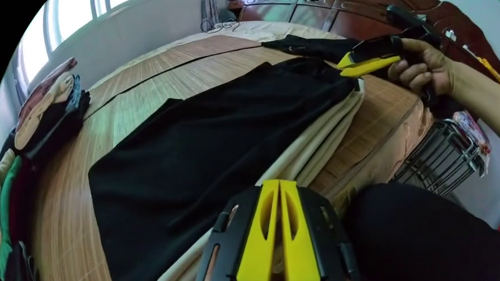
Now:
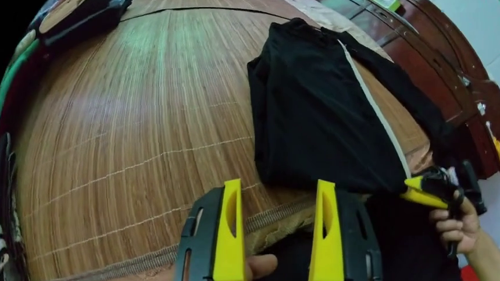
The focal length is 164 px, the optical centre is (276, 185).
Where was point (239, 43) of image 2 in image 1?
hidden
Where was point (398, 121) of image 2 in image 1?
[373, 93]
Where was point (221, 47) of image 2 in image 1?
hidden
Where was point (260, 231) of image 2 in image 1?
out of view
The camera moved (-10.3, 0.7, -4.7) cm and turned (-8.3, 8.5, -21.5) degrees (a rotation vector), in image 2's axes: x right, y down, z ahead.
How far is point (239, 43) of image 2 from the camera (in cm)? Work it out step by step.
Same point in image 1: hidden, so can't triangulate
Depth by eye ≈ 32.7 cm
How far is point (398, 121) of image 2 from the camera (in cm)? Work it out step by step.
Same point in image 1: (373, 93)
Lens distortion: too large to triangulate
Depth by eye ≈ 47.6 cm
